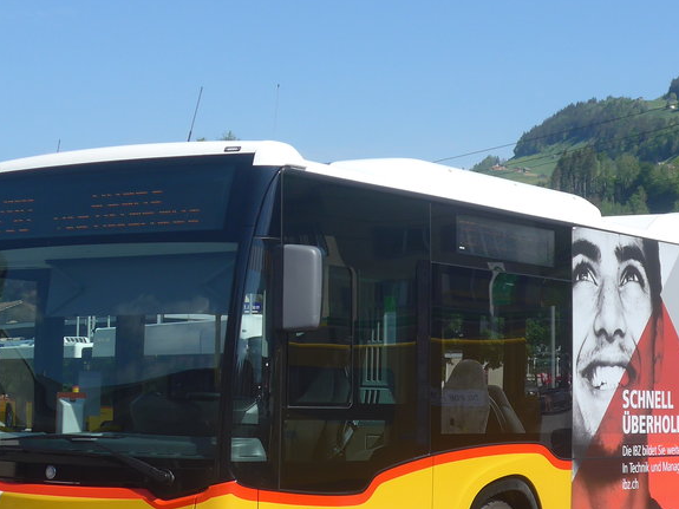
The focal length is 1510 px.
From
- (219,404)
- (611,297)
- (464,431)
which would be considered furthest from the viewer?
(611,297)

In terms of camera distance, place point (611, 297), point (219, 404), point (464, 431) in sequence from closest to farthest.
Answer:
1. point (219, 404)
2. point (464, 431)
3. point (611, 297)

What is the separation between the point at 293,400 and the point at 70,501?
132 cm

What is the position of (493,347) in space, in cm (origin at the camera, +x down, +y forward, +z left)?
(60, 970, -99)

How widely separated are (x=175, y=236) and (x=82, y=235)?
64cm

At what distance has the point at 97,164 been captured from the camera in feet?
28.5

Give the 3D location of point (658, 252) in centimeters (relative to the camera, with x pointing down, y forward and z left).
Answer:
(-2, 1180, -251)

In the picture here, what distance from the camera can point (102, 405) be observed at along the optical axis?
8205mm

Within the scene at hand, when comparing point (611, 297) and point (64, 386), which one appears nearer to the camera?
point (64, 386)

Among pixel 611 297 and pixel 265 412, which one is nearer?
pixel 265 412

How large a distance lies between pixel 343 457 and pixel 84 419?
1.44m

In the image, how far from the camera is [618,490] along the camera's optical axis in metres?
10.9

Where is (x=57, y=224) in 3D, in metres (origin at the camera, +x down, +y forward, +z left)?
(-0.17, 8.69, 1.61)

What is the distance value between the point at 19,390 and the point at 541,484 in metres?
3.56

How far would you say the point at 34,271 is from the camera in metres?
8.71

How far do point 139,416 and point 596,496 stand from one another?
3.98m

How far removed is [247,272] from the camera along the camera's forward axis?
26.2 ft

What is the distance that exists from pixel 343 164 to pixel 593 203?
3.22 m

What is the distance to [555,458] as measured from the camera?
33.4 feet

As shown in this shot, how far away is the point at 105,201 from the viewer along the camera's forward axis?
8583mm

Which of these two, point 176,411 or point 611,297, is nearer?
point 176,411

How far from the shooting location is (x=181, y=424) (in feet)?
26.1

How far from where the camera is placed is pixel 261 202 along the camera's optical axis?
811 cm
